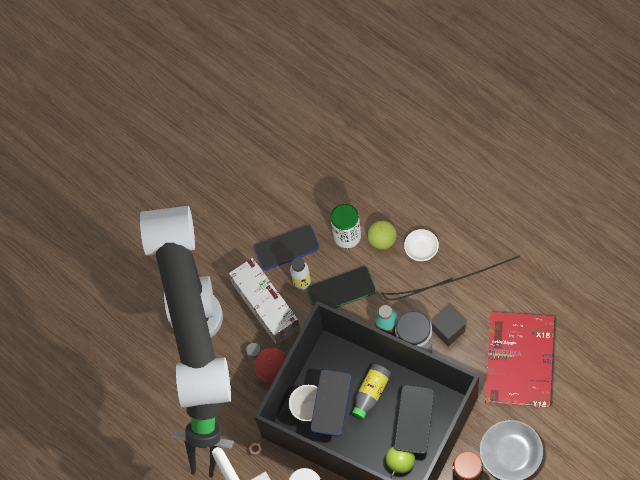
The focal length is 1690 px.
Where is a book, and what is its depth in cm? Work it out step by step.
Pixel: (519, 359)
Edges: (517, 404), (522, 314)
Apparent size = sqrt((522 - 517)^2 + (404 - 314)^2) = 90 px
True size: about 21.4 cm
Depth = focal length * true size / apparent size = 1690 * 21.4 / 90 = 401.8 cm
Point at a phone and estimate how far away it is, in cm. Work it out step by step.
Pixel: (414, 419)
Edges: (410, 452), (418, 386)
Apparent size = sqrt((418 - 410)^2 + (452 - 386)^2) = 66 px
True size: about 15.2 cm
Depth = focal length * true size / apparent size = 1690 * 15.2 / 66 = 389.2 cm
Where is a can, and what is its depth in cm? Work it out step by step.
Pixel: (345, 225)
Edges: (332, 227), (359, 224)
Apparent size = sqrt((359 - 332)^2 + (227 - 224)^2) = 27 px
True size: about 6.2 cm
Depth = focal length * true size / apparent size = 1690 * 6.2 / 27 = 388.1 cm
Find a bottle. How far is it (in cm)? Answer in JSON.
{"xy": [300, 274], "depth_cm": 390.8}
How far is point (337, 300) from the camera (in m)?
3.964
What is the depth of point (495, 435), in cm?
381.3
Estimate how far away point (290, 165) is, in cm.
411.3
